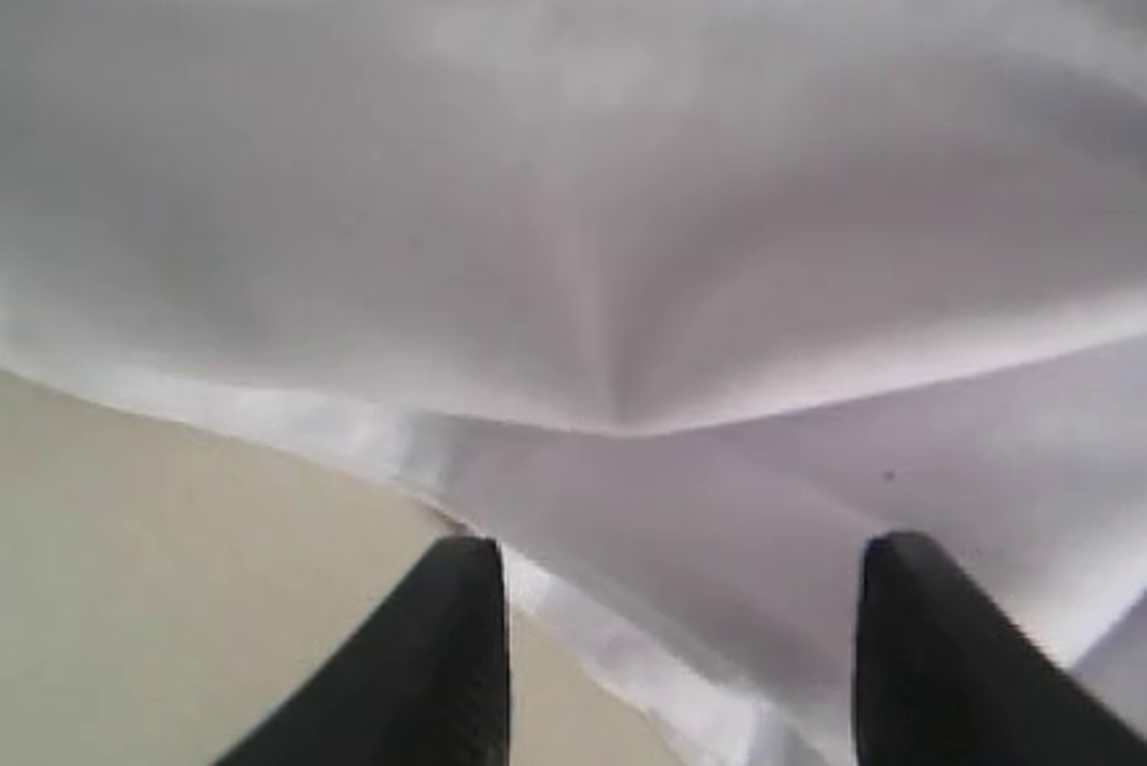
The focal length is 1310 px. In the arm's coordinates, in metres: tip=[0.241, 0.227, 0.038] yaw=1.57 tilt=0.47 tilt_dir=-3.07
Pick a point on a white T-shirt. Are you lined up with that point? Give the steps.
White T-shirt: at (708, 156)
Going straight down, the gripper lands at: (690, 560)
Error right in the picture: about 0.001 m
Error up in the picture: about 0.058 m
Picture right, in the arm's axes = (cos(yaw), sin(yaw)) = (cos(1.57), sin(1.57)) = (0.001, 1.000)
Picture up, in the arm's axes = (-sin(yaw), cos(yaw)) = (-1.000, 0.001)
Move = error right * picture right + error up * picture up = 0.001 * (0.001, 1.000) + 0.058 * (-1.000, 0.001) = (-0.058, 0.001) m
Target = tip + move = (0.241, 0.227) + (-0.058, 0.001) = (0.183, 0.228) m
Distance to move = sqrt((-0.058)^2 + 0.001^2) = 0.058 m
Lined up (within 0.02 m)? 0.058 >= 0.02, so no
